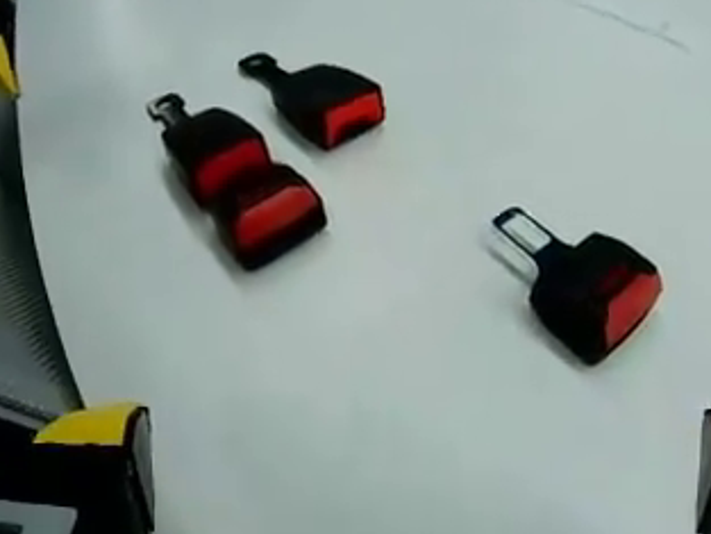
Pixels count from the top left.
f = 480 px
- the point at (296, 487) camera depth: 0.178 m
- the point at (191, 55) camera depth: 0.432 m
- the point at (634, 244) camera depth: 0.249 m
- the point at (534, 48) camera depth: 0.427 m
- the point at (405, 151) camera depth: 0.316 m
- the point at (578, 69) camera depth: 0.397 m
